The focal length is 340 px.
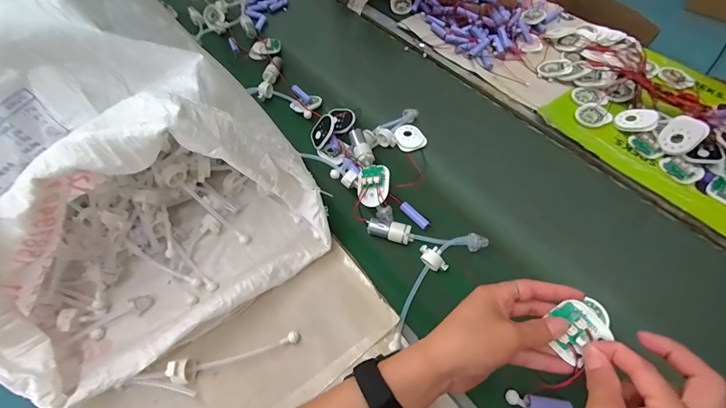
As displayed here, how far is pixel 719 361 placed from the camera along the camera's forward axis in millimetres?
458

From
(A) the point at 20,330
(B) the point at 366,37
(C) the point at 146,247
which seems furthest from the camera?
(B) the point at 366,37

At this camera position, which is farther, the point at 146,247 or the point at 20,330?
the point at 146,247

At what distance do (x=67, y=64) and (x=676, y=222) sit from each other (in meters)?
0.806

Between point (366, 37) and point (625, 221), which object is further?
point (366, 37)

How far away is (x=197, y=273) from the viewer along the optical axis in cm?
48.0

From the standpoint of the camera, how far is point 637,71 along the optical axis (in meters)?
0.619

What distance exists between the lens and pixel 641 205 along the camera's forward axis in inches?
20.43

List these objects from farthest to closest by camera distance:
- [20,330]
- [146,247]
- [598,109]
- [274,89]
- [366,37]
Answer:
[366,37] > [274,89] > [598,109] > [146,247] > [20,330]

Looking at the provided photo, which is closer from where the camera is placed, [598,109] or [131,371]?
[131,371]

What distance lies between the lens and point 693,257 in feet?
1.579

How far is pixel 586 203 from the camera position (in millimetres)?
556

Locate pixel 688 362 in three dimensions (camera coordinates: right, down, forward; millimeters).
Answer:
(254, 124, 269)

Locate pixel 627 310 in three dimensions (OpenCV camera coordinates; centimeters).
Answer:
(39.2, 15.8, 51.1)

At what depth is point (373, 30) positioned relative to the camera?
2.717 feet

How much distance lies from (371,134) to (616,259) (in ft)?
1.414

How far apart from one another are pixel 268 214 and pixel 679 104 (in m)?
0.708

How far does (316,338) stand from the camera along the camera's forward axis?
422 mm

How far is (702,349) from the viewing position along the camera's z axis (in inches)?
18.36

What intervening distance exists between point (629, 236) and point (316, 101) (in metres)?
0.569

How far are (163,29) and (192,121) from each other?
8.03 inches

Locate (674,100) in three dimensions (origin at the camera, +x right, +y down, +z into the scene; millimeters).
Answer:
(528, -176, 585)

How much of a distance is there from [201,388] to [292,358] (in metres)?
0.106
